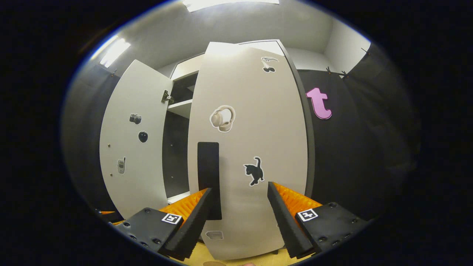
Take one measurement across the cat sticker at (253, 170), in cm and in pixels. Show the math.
True size ≈ 3.5 cm
Edges: (244, 173), (262, 169)
Apparent size = √((262 − 244)² + (173 − 169)²) = 18 px
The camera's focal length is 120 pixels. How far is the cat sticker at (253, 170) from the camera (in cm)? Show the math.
Depth = focal length × true size ÷ apparent size = 120 × 3.5 ÷ 18 = 23.3 cm
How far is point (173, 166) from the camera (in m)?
0.433
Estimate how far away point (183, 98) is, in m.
0.472
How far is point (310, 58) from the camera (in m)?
0.747
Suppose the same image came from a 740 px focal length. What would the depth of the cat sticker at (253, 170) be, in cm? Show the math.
Depth = focal length × true size ÷ apparent size = 740 × 3.5 ÷ 18 = 143.9 cm
